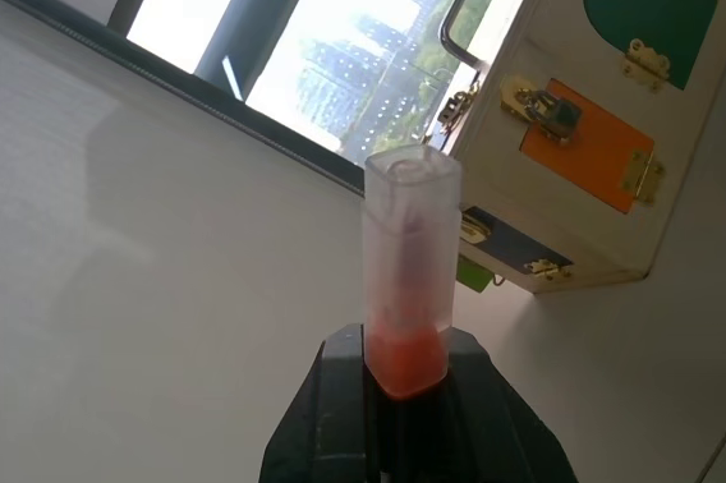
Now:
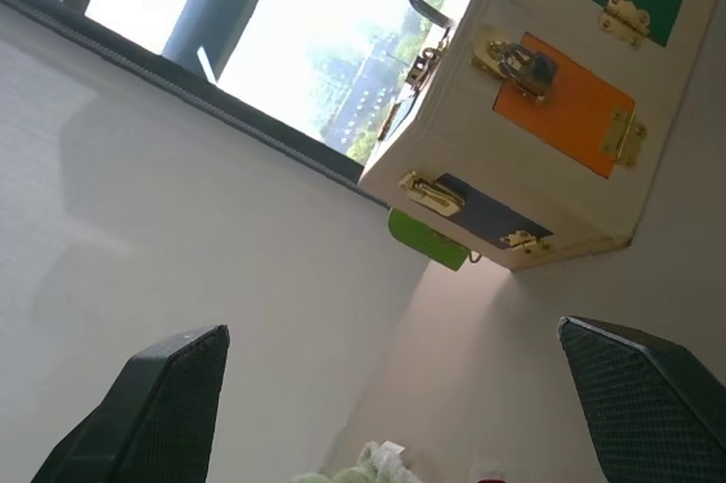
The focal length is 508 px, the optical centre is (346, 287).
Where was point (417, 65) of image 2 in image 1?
[449, 106]
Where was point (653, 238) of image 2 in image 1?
[669, 273]
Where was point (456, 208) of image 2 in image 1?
[483, 237]
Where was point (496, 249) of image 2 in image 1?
[519, 274]
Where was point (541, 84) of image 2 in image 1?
[564, 128]
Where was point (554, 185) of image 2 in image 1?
[576, 222]
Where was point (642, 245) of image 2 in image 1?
[658, 280]
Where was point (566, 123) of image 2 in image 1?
[589, 163]
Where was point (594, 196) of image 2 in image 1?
[614, 231]
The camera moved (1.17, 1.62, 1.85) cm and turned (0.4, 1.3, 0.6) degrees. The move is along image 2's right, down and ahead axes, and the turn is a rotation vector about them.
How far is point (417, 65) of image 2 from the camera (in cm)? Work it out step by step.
Match in image 1: (449, 106)
Lens distortion: small
With the camera's turn undone = (449, 106) rotated by (-0.4, -1.3, -0.6) degrees = (435, 110)
Disparity in y = 110 - 65 = 45 px
Pixels from centre = 110 - 287 = -177 px
Depth = (focal length * move down - pixels from centre * move ahead) / disparity = (508 * 1.62 - (-177) * 1.85) / 45 = (822.96 - (-327.45)) / 45 = 1150.41 / 45 = 25.6 cm
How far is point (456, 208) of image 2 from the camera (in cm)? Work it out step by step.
Match in image 1: (483, 237)
Lens distortion: small
With the camera's turn undone = (483, 237) rotated by (-0.4, -1.3, -0.6) degrees = (470, 239)
Disparity in y = 239 - 208 = 31 px
Pixels from centre = 239 - 287 = -48 px
Depth = (focal length * move down - pixels from centre * move ahead) / disparity = (508 * 1.62 - (-48) * 1.85) / 31 = (822.96 - (-88.8)) / 31 = 911.76 / 31 = 29.4 cm
